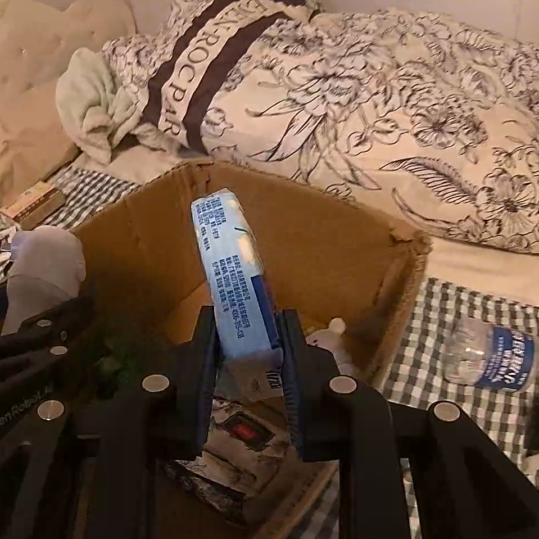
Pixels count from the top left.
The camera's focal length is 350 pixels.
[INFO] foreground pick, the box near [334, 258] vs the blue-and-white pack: The blue-and-white pack
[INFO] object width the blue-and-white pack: 2 cm
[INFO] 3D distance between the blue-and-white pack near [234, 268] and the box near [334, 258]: 18 cm
